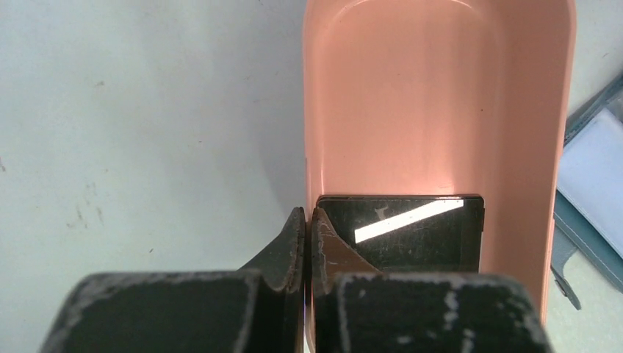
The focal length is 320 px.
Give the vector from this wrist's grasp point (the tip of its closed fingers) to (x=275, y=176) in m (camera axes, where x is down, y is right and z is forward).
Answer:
(-0.018, -0.023, 0.059)

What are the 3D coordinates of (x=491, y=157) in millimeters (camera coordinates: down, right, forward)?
(-10, 90, 158)

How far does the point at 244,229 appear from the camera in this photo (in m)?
0.21

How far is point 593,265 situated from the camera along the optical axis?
20.2 cm

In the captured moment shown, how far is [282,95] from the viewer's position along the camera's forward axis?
0.688ft

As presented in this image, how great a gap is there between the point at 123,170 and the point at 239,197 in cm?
8.0

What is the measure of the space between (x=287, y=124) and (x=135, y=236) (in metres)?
0.12

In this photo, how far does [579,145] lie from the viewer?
0.642 ft

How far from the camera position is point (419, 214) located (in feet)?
0.53

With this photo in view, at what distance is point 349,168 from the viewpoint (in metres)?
0.16

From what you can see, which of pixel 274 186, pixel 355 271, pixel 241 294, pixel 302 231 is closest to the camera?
pixel 241 294

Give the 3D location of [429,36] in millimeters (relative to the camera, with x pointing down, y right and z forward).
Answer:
(-69, 57, 153)

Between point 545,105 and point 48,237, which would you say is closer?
point 545,105

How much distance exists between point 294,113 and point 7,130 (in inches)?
7.68

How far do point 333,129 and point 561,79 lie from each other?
0.10 m

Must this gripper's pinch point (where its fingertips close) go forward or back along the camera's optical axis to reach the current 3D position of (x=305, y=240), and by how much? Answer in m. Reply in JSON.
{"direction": "back", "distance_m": 0.041}

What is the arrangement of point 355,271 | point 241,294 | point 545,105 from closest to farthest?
point 241,294
point 355,271
point 545,105

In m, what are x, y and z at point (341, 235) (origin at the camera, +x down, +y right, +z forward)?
(0.030, 0.014, 0.161)

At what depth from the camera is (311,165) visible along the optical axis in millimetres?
157

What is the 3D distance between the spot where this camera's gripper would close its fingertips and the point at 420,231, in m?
0.06

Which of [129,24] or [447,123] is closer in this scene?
[447,123]

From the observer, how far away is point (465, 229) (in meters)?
0.16

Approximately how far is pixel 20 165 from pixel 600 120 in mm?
380

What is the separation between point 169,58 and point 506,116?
0.21 metres

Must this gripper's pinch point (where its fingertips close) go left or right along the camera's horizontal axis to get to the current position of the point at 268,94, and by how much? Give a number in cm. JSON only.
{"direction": "left", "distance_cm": 2.8}

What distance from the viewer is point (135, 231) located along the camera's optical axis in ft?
0.68

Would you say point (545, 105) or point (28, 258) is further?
point (28, 258)
